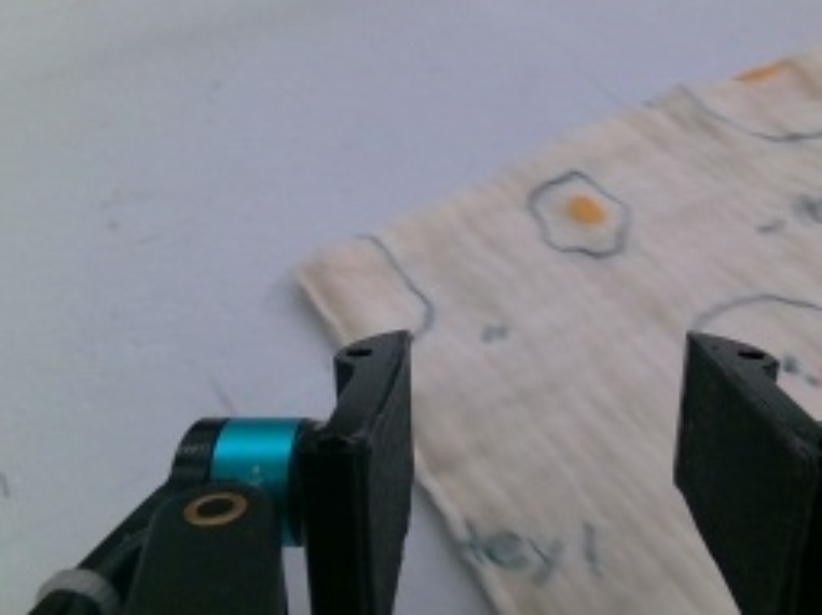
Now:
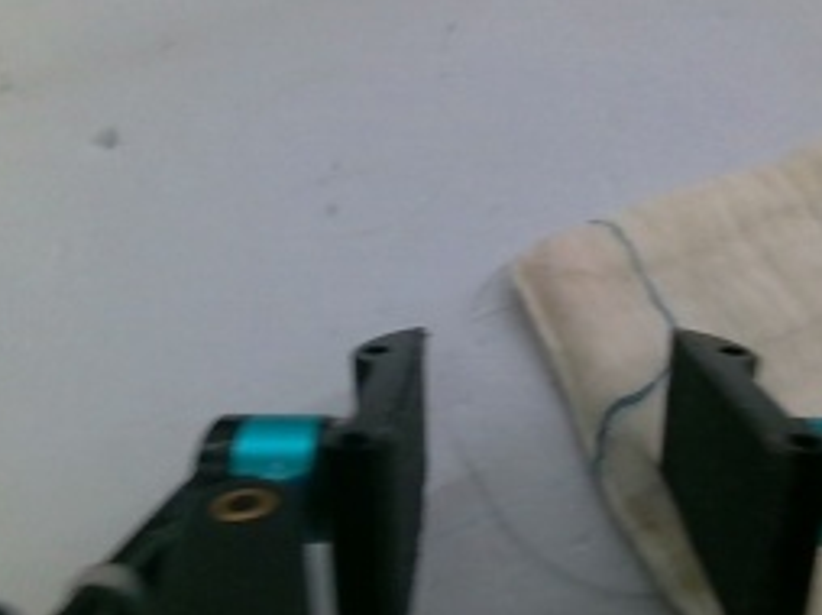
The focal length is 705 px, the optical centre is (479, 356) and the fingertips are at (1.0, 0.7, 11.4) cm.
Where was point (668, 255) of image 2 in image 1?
[417, 254]
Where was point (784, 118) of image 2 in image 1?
[497, 142]
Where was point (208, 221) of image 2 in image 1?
[6, 242]
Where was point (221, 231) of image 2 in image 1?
[19, 249]
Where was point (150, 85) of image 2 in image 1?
out of view
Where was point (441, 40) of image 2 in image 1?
[208, 94]
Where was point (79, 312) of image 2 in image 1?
out of view
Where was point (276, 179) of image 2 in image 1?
[69, 208]
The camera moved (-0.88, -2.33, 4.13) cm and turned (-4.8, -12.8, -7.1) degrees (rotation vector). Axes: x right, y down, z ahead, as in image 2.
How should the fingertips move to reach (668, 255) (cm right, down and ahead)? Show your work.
Match in image 1: (417, 254)
Lens distortion: small
With the camera's turn undone = (417, 254) rotated by (4.8, 12.8, 7.1) degrees = (592, 195)
Shift in x = 592 - 668 = -76 px
Pixels from centre = 592 - 479 = 113 px
Depth = (focal length × move right - pixels from centre × move ahead) / shift = (705 × (-0.88) - 113 × 4.13) / (-76) = (-620.4 - 466.69) / (-76) = -1087.09 / (-76) = 14.3 cm
Right of the camera = (x - centre x) × depth / focal length = (668 - 479) × 14.3 / 705 = 3.8 cm
Down from the camera = (y - centre y) × depth / focal length = (255 - 356) × 14.3 / 705 = -2.0 cm
Offset = (right, down, depth) - fingertips = (3.8, -2.0, 14.3) - (1.0, 0.7, 11.4) = (2.8, -2.7, 2.9) cm
Would the fingertips close on that exact spot? no
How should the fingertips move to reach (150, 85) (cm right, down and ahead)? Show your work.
Match in image 1: out of view, so can't triangulate
Depth ≈ 16.7 cm
Right of the camera = (x - centre x) × depth / focal length = (150 - 479) × 16.7 / 705 = -7.8 cm
Down from the camera = (y - centre y) × depth / focal length = (85 - 356) × 16.7 / 705 = -6.4 cm
Offset = (right, down, depth) - fingertips = (-7.8, -6.4, 16.7) - (1.0, 0.7, 11.4) = (-8.8, -7.1, 5.3) cm
Would the fingertips close on that exact spot? no
